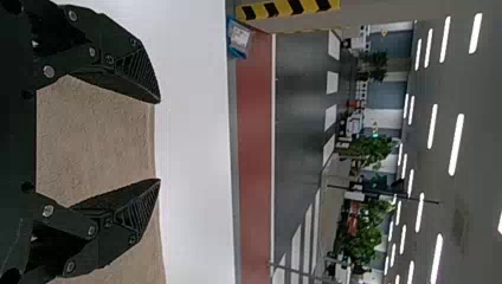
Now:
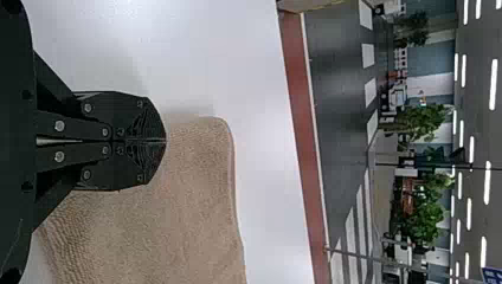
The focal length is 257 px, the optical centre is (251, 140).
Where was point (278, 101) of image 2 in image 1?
[216, 122]
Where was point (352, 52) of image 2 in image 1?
[317, 78]
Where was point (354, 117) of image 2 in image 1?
[312, 139]
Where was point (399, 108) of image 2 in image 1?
[354, 135]
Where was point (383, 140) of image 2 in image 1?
[336, 163]
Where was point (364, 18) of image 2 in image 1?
[332, 48]
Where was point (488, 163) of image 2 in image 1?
[422, 195]
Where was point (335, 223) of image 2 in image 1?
[283, 238]
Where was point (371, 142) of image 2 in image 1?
[325, 164]
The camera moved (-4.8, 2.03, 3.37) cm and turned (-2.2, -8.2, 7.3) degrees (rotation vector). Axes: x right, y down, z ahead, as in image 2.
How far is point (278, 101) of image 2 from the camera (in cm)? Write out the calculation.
Same point in image 1: (216, 122)
Lens distortion: small
With the camera's turn undone = (216, 122) rotated by (2.2, 8.2, -7.3) degrees = (250, 115)
Disparity in x = 250 - 278 = -28 px
Pixels from centre = 250 - 251 = -1 px
Depth = (focal length · move right - pixels from centre · move ahead) / disparity = (257 · (-4.8) - (-1) · 3.37) / (-28) = (-1233.6 - (-3.37)) / (-28) = -1230.23 / (-28) = 43.9 cm
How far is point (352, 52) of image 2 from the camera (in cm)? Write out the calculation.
Same point in image 1: (317, 78)
Lens distortion: small
With the camera's turn undone = (317, 78) rotated by (2.2, 8.2, -7.3) degrees = (349, 53)
Disparity in x = 349 - 352 = -3 px, too small to triangulate
Estimated depth ≈ 499.1 cm
